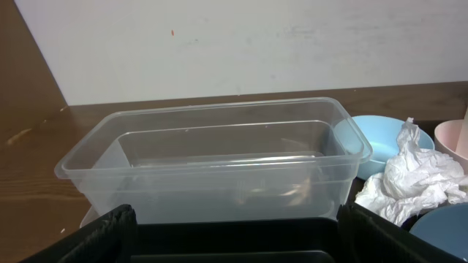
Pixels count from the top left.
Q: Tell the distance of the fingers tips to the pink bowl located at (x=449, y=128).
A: Approximately 38.7 cm
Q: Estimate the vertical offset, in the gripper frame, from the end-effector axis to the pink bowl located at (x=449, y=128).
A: 6.9 cm down
